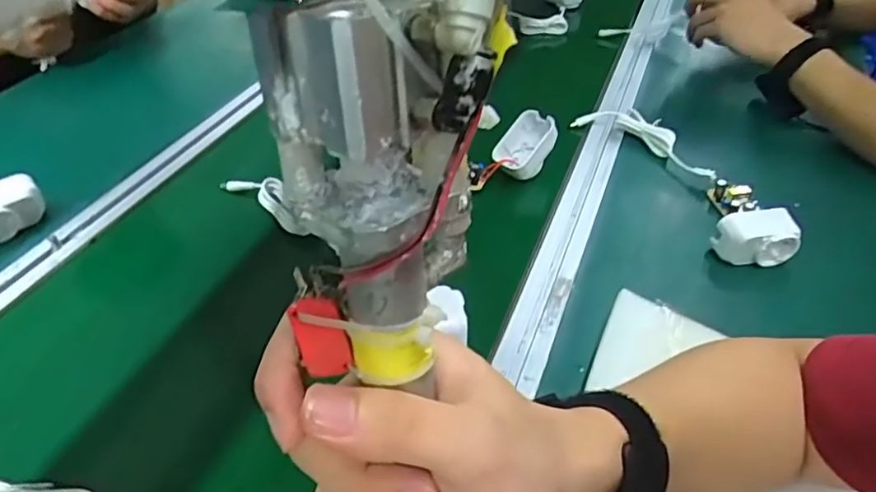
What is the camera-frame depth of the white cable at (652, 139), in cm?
71.2
